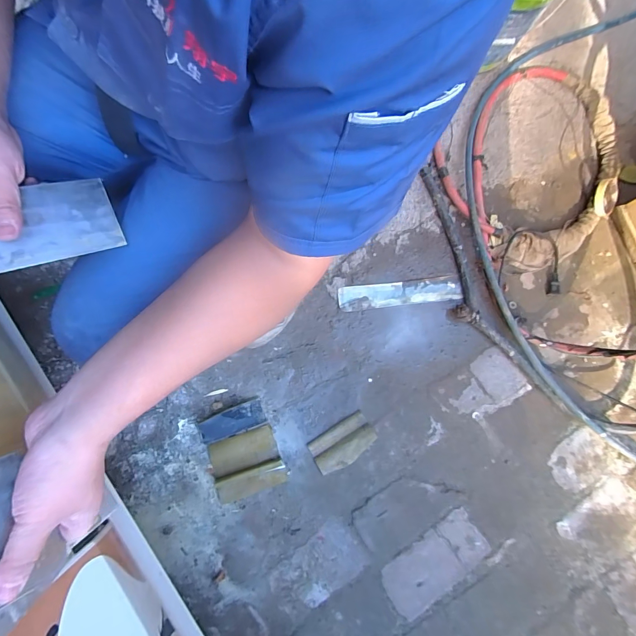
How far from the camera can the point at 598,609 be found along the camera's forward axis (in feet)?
2.522

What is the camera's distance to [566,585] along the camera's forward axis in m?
0.775

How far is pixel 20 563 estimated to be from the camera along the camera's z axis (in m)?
0.266

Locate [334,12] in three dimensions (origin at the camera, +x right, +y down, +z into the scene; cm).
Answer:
(0.6, -11.5, 12.7)

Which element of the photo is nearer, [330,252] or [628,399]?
[330,252]

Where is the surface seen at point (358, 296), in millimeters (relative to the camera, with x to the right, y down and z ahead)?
(91, -53, 830)

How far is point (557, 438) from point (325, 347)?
534 millimetres

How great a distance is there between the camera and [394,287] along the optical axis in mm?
844

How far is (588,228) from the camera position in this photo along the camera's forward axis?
0.866m

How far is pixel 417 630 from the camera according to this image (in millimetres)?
733

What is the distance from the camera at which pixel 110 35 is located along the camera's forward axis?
0.209 m

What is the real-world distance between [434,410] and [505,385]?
17.3 cm

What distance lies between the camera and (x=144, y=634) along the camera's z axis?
375 mm

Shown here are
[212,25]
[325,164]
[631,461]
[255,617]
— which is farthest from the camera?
[631,461]

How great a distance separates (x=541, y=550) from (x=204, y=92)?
0.986 meters

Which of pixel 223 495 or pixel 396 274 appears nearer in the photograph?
pixel 223 495

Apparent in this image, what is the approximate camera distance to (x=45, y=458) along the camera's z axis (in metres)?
0.265

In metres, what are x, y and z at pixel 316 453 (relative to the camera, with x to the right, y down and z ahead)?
(-0.006, 0.280, 0.774)

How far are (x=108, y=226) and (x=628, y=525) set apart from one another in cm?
109.7

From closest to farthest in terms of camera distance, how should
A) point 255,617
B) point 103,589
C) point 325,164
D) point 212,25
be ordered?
1. point 212,25
2. point 325,164
3. point 103,589
4. point 255,617

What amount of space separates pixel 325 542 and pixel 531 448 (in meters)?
0.479

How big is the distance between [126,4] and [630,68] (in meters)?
1.233

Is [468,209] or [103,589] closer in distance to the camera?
[103,589]
